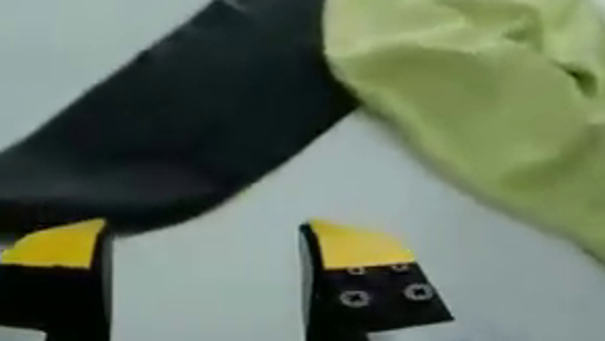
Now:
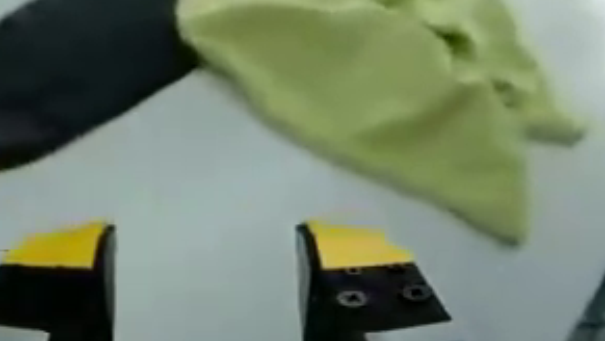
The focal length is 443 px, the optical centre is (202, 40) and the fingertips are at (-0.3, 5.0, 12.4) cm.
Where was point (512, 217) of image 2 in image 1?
out of view
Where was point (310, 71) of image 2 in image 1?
[457, 112]
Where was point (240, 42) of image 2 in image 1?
[394, 84]
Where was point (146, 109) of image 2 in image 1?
[308, 155]
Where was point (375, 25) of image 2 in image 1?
[509, 63]
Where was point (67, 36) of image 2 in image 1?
[210, 73]
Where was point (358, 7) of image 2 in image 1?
[494, 45]
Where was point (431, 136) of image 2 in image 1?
[566, 176]
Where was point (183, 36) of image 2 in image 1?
[338, 76]
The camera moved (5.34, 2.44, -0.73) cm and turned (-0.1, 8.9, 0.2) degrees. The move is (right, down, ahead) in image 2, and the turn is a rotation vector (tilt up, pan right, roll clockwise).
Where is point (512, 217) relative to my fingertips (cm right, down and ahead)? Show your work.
In image 1: out of view, so can't triangulate
Depth by eye ≈ 19.2 cm
Right of the camera ≈ 17.7 cm
Down from the camera ≈ 10.1 cm
Offset = (right, down, depth) - fingertips = (17.7, 10.1, 19.2) - (-0.3, 5.0, 12.4) = (18.0, 5.1, 6.8) cm
Is that point where the fingertips would close? no
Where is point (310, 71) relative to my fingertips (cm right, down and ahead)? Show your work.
In image 1: (457, 112)
Lens distortion: too large to triangulate
Depth by eye ≈ 27.3 cm
Right of the camera ≈ 6.8 cm
Down from the camera ≈ 2.0 cm
Offset = (right, down, depth) - fingertips = (6.8, 2.0, 27.3) - (-0.3, 5.0, 12.4) = (7.1, -3.0, 14.9) cm
Is that point where the fingertips would close? no
